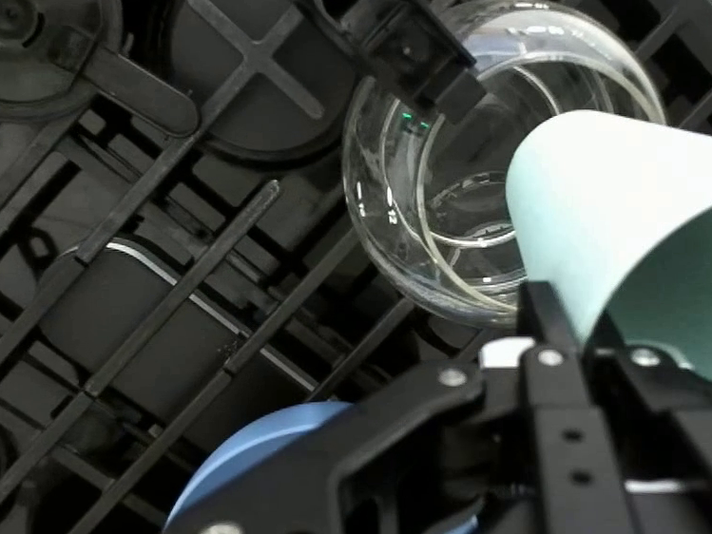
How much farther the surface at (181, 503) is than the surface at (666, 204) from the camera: 0.225 metres.
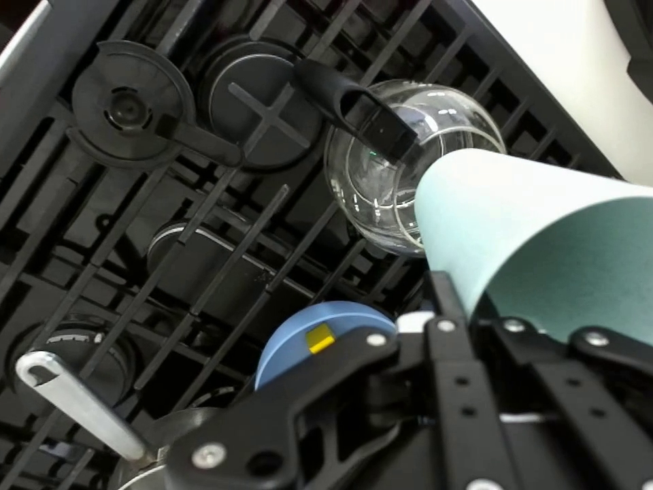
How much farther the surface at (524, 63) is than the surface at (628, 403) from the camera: 0.414 metres.
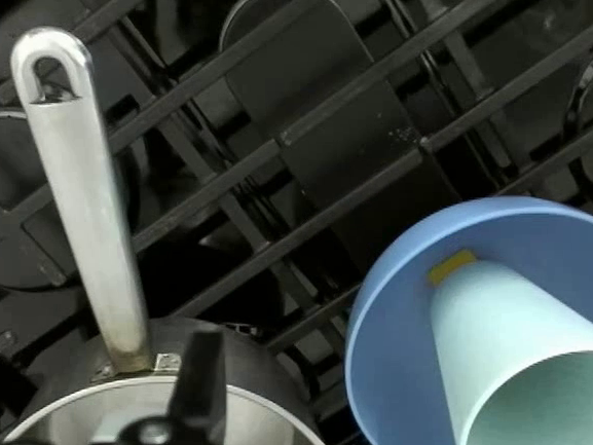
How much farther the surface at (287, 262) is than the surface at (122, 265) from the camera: 0.122 metres.
